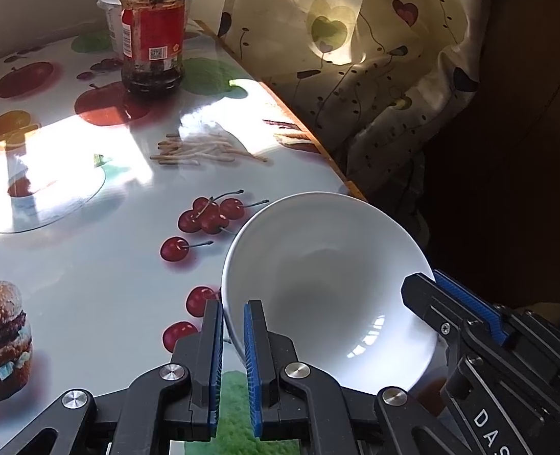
Pixel 423,121 sits deeper in the scene than pixel 14,161, by 22.6 cm.
Pixel 393,285 sits 16.5 cm from the camera.
Measured from the camera, pixel 234,441 is 14.0 cm away.
From the viewpoint of this photo, pixel 231,168 is 24.4 cm away.
Pixel 39,3 sits 26.0 cm from the camera.
The distance between the lens and pixel 355,117 is 43.7 cm.
The actual distance between pixel 423,121 and pixel 39,3 is close to 59.4 cm.
